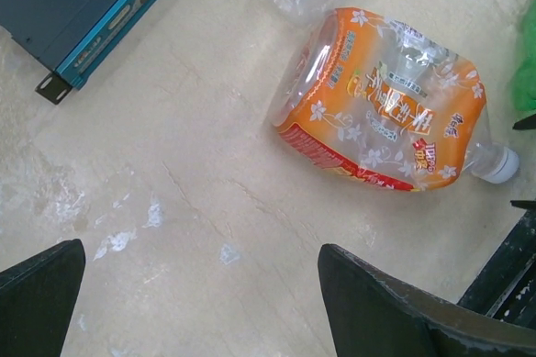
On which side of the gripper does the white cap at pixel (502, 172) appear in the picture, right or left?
right

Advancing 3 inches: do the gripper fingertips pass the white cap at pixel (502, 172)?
no

